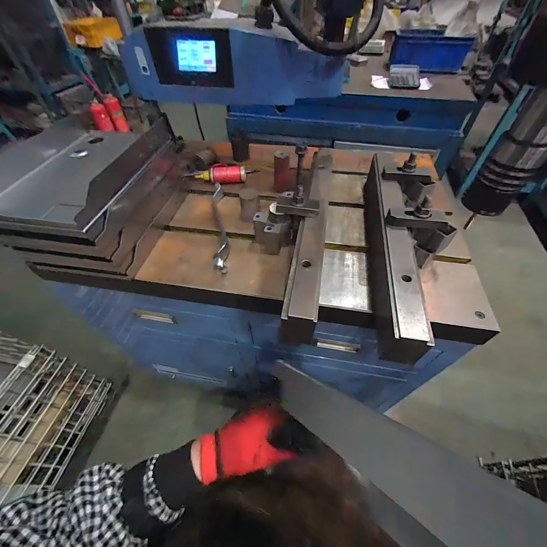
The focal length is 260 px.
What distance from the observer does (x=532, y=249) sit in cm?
147.4

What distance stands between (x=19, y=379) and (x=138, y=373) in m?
0.486

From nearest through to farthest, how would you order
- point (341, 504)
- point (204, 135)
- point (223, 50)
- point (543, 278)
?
1. point (341, 504)
2. point (223, 50)
3. point (204, 135)
4. point (543, 278)

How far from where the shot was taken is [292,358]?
67.9 centimetres

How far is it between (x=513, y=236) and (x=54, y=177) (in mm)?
2136

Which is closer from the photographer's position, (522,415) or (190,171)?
(190,171)

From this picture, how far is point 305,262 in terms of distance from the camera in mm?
405

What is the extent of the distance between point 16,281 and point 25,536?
2.682 ft

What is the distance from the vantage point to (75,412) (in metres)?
0.868

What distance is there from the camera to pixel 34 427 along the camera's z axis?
0.747 m

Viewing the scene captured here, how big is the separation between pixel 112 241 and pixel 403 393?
76.3cm

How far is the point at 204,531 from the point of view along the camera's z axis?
1.157ft

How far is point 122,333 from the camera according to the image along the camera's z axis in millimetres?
1043

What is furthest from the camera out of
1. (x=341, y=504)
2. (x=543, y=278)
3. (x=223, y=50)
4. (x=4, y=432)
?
(x=543, y=278)

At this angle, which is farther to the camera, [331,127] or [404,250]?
[331,127]

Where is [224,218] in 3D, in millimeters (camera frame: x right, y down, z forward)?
(-121, -138, 639)

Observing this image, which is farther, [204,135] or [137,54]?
[204,135]

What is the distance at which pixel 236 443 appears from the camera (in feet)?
0.978

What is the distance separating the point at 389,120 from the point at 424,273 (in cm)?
90.2

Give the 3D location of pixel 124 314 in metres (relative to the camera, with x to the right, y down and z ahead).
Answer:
(-0.587, 0.164, 1.010)

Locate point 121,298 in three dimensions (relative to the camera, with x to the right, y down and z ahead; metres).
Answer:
(-0.573, 0.093, 0.967)

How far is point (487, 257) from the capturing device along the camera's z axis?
1.552m

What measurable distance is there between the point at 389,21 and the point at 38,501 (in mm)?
2532
